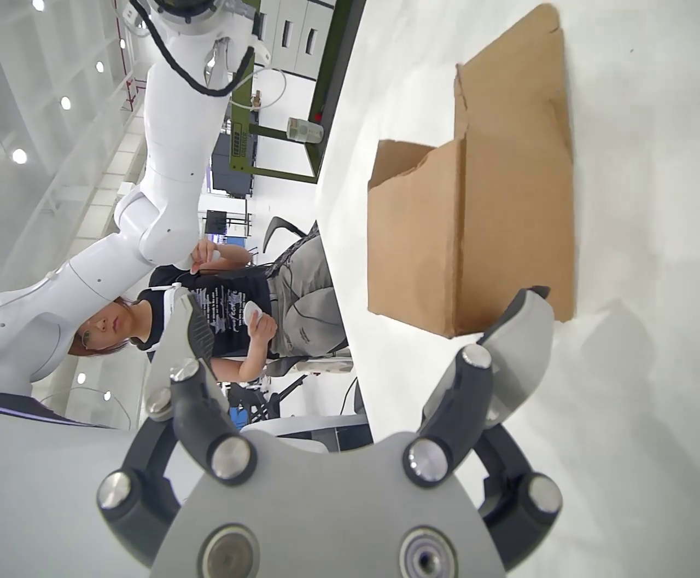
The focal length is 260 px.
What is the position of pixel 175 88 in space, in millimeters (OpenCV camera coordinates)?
(-179, -210, 279)

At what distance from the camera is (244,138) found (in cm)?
82.4

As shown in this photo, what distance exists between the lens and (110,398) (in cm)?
375.9

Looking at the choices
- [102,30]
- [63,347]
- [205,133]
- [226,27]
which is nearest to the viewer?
[226,27]

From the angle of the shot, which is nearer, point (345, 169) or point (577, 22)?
point (577, 22)

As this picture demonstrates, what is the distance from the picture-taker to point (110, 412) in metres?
3.71

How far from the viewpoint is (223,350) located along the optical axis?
870 mm

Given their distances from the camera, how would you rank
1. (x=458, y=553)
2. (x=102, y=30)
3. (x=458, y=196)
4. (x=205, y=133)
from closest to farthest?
(x=458, y=553) < (x=458, y=196) < (x=205, y=133) < (x=102, y=30)

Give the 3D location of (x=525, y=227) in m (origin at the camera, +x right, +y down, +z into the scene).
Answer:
(0.088, -0.023, 0.117)

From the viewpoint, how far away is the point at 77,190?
166.66 inches

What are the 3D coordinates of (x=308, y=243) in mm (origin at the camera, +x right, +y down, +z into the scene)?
(-94, -108, 844)

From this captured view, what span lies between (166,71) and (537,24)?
13.32 inches

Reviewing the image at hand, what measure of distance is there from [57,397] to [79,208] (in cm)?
308.7

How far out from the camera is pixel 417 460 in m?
0.05

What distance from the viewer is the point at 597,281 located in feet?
0.39

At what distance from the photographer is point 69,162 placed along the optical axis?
13.073ft

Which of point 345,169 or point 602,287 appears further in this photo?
point 345,169

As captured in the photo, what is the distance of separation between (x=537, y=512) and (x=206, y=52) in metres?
0.40

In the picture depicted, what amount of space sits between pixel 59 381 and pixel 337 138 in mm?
5258

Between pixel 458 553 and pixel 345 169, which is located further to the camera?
pixel 345 169

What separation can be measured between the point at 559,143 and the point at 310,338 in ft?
2.32

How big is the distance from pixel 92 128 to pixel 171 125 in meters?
6.30

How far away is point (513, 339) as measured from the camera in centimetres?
7.6
